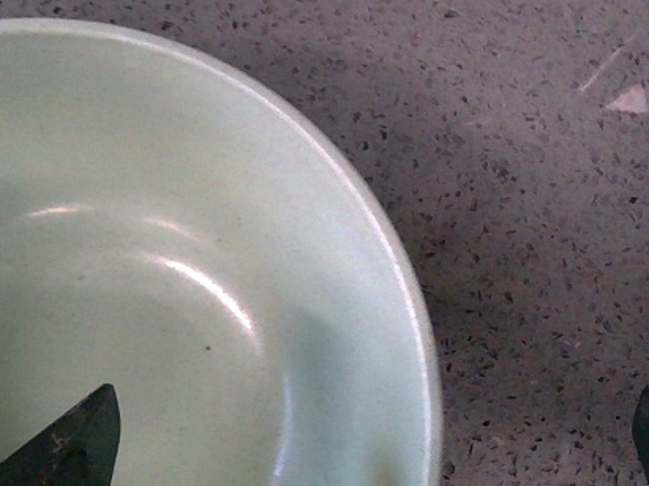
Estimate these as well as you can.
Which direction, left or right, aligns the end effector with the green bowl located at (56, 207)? Left.
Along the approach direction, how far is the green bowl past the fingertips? Roughly 5.4 cm.
